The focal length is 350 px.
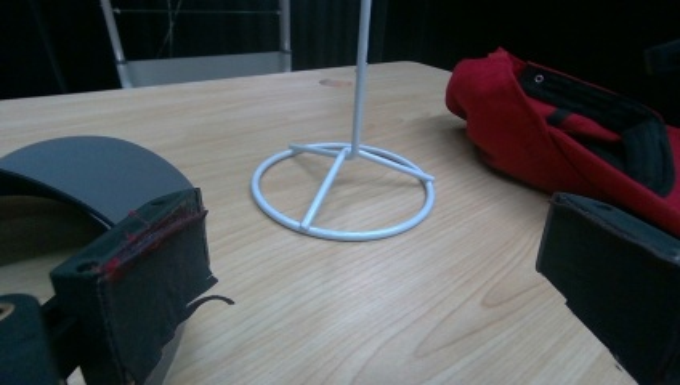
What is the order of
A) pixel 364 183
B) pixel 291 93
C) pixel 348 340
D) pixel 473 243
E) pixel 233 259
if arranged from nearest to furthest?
pixel 348 340 → pixel 233 259 → pixel 473 243 → pixel 364 183 → pixel 291 93

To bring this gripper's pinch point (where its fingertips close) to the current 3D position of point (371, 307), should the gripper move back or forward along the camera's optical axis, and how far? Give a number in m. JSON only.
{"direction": "forward", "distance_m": 0.060}

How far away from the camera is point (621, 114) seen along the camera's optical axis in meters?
0.329

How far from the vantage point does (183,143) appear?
0.317 m

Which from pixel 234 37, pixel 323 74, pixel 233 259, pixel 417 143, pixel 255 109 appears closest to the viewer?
pixel 233 259

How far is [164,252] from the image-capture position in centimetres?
7.2

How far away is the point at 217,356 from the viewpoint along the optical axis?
0.477 ft

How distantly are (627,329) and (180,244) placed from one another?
0.094 meters

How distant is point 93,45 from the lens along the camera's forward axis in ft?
5.184

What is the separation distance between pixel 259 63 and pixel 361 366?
1.853m

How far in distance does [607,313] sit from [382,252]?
0.140 metres

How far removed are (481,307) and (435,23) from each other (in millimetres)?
1509

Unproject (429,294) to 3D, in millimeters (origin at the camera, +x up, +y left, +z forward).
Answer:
(-53, -46, 182)

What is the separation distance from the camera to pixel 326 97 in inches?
18.31

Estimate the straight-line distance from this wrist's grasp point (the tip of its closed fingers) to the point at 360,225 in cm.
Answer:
11.6

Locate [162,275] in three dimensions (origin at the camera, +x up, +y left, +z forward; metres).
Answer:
(-0.017, 0.036, 0.071)

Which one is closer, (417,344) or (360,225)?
(417,344)

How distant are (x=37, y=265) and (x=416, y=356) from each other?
0.653ft

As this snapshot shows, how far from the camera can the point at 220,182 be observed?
0.870ft

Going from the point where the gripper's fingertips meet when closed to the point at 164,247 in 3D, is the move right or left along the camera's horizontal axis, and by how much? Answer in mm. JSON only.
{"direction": "left", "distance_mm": 46}

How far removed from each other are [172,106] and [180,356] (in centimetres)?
33.3

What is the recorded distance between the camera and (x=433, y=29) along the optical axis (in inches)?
57.12

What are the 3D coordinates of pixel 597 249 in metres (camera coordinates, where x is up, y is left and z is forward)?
(-0.012, -0.054, 0.073)

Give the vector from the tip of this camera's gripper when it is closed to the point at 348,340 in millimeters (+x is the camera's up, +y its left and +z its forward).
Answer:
(-59, 6, 43)

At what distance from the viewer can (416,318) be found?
16.9 centimetres

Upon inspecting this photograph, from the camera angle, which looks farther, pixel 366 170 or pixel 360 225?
pixel 366 170

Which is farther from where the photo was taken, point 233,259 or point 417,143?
point 417,143
